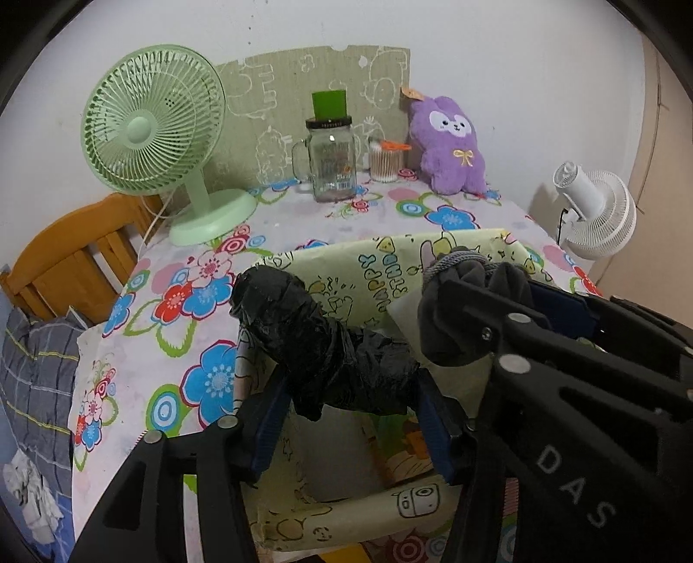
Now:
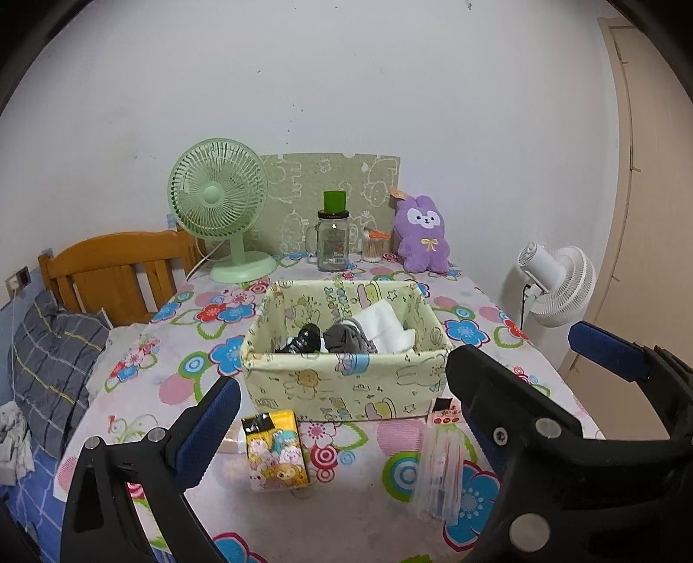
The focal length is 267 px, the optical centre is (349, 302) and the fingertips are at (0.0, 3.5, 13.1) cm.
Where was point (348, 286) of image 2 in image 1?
[404, 247]
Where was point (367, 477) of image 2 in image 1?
out of view
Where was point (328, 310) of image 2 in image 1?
[369, 293]
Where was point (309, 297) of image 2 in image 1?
[331, 278]
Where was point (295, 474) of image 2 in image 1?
out of view
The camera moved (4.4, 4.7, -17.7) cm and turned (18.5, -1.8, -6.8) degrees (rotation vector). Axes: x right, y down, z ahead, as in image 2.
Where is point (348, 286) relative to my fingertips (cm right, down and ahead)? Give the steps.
In image 1: (404, 247)
Lens distortion: small
With the camera's turn undone = (404, 247) rotated by (-18.5, 1.8, 6.8) degrees = (413, 341)
Shift in x = 413 - 348 = 65 px
Pixels from centre = 413 - 349 = 64 px
Depth = (focal length * move right - pixels from centre * move ahead) / shift = (267 * 4.4 - 64 * (-17.7)) / 65 = (1174.8 - (-1132.8)) / 65 = 2307.6 / 65 = 35.5 cm
Right of the camera ~ 0.0 cm
Down from the camera ~ -2.2 cm
From the fingertips = (right, down, depth) - fingertips = (0.0, -2.2, 35.5) - (0.0, 3.5, 13.1) = (0.0, -5.7, 22.4) cm
If I closed now, would that point be between the fingertips? no
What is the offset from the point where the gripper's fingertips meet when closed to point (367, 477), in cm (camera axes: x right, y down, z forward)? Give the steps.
In image 1: out of view, so can't triangulate
Depth by eye ~ 21.3 cm
Right of the camera ~ 1.8 cm
Down from the camera ~ 16.4 cm
From the fingertips = (right, down, depth) - fingertips = (1.8, 16.4, 21.3) - (0.0, 3.5, 13.1) = (1.8, 12.9, 8.2) cm
If I closed now, would that point be between the fingertips? no
